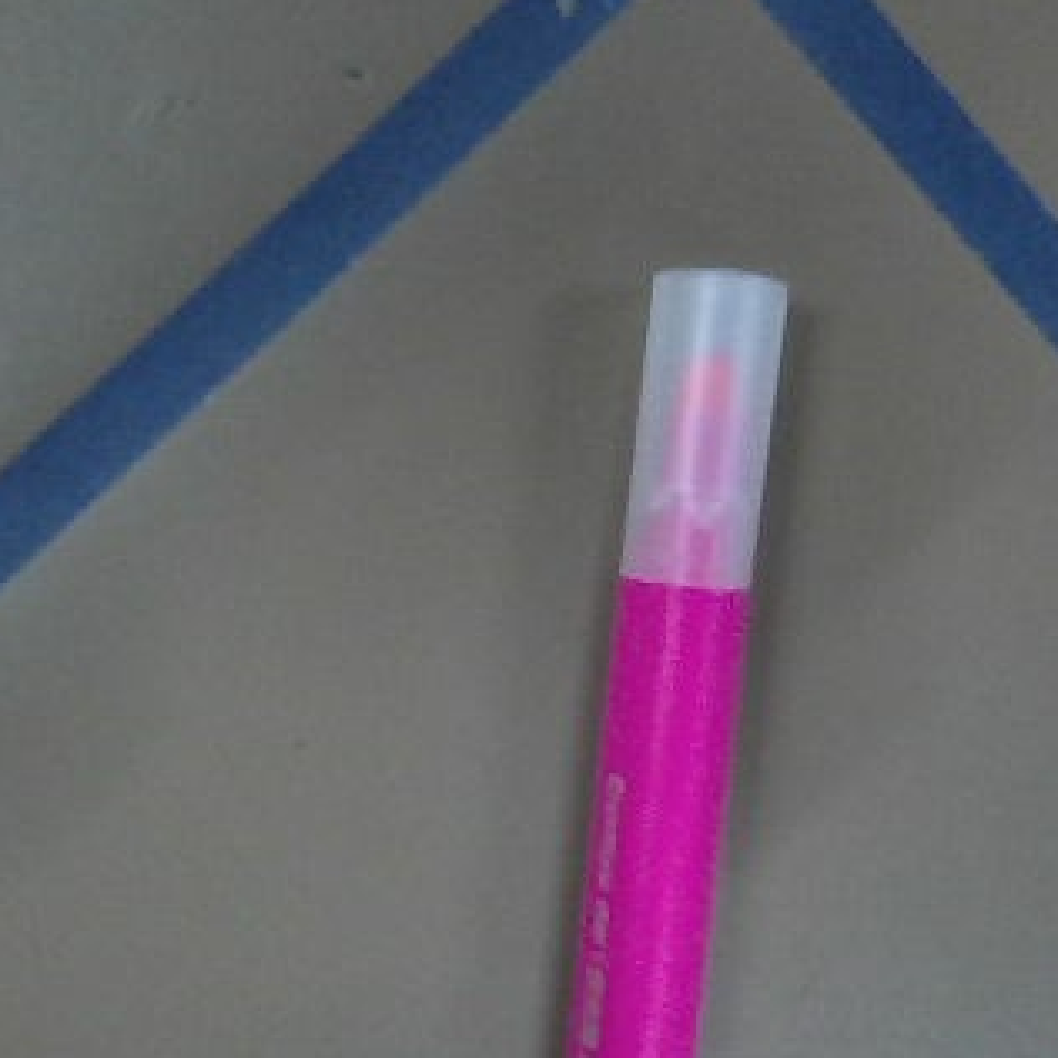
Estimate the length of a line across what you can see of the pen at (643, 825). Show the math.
True size ~ 1.5 cm
Opposite edges: (590, 819), (720, 834)
Size in the image = sqrt((720 - 590)**2 + (834 - 819)**2) = 131 px
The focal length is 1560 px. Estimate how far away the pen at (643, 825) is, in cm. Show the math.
Depth = focal length * true size / size in the image = 1560 * 1.5 / 131 = 17.9 cm
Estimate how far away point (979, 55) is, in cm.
18.1
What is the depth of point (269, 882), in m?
0.191
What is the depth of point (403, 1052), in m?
0.193
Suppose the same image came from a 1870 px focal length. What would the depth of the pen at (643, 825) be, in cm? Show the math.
Depth = focal length * true size / size in the image = 1870 * 1.5 / 131 = 21.4 cm
